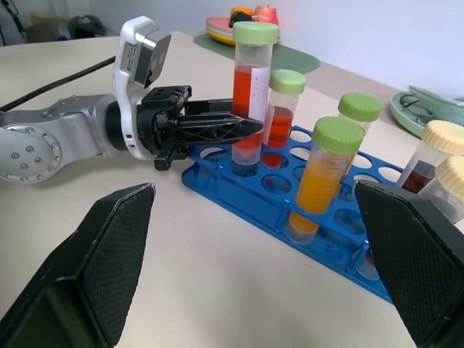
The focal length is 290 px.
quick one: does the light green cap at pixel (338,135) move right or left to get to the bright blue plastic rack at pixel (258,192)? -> left
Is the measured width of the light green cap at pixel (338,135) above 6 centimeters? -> no
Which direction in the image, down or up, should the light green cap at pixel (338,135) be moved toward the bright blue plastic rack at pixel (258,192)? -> down
